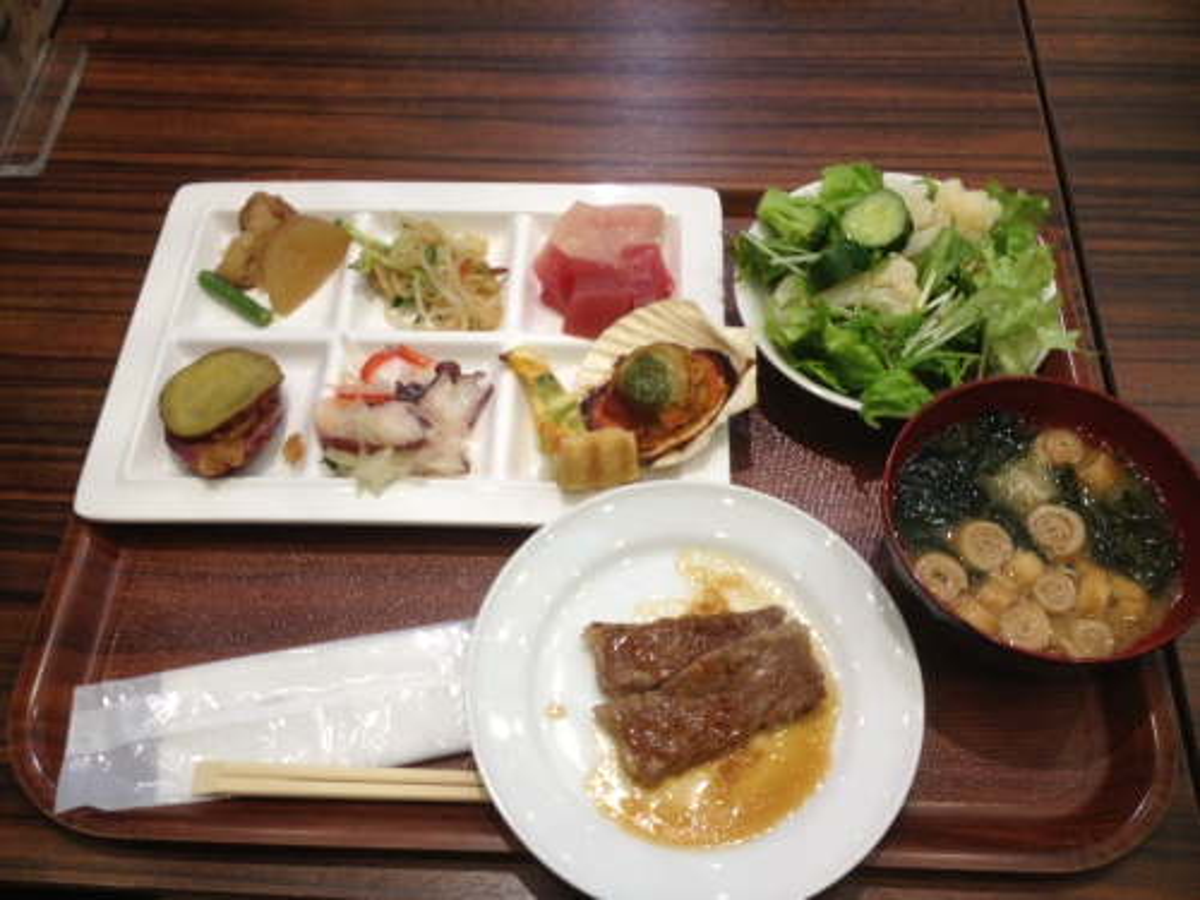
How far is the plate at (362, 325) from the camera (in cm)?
58.4
